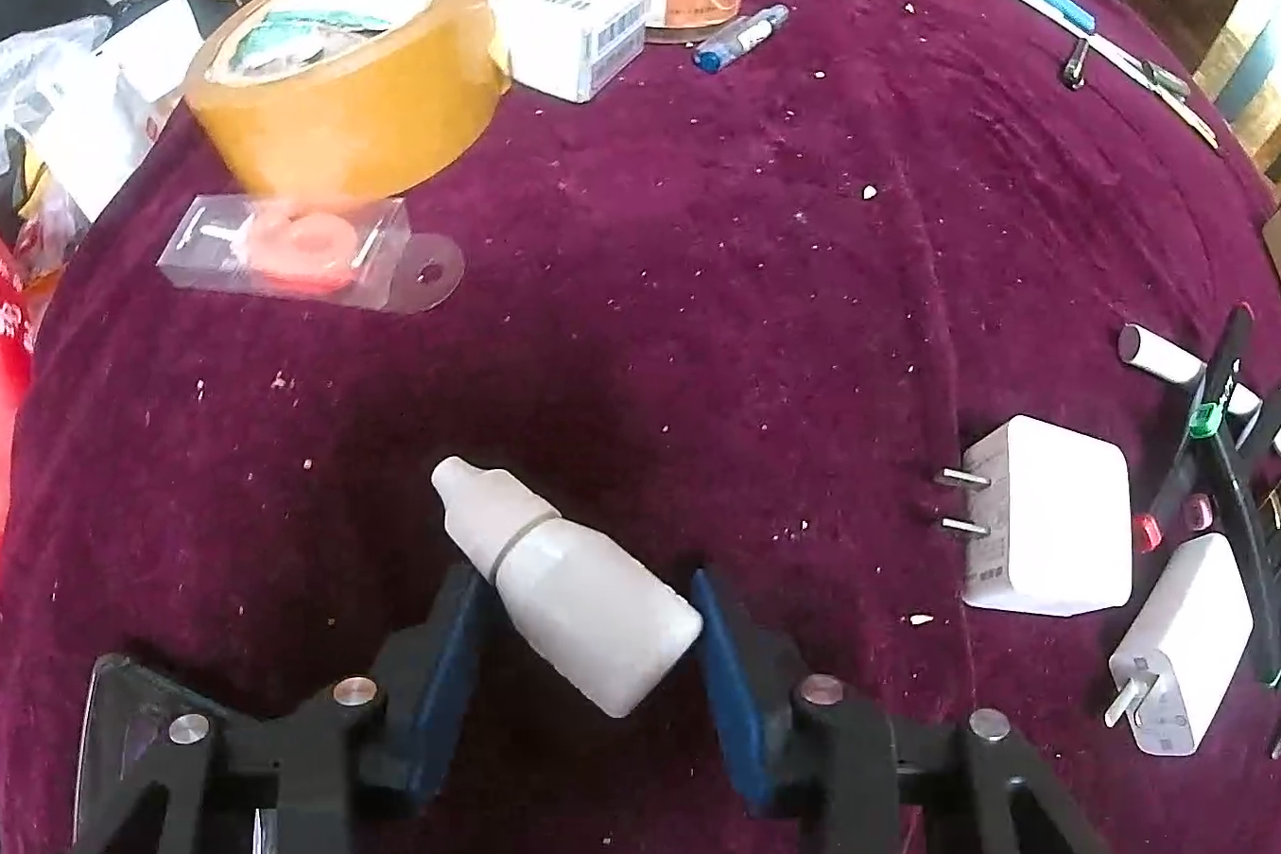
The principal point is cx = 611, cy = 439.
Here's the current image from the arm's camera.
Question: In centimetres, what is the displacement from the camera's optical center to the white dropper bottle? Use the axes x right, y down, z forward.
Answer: (-0.1, 2.8, 9.9)

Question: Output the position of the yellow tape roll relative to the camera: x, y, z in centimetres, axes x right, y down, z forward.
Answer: (-6.7, -9.3, 13.1)

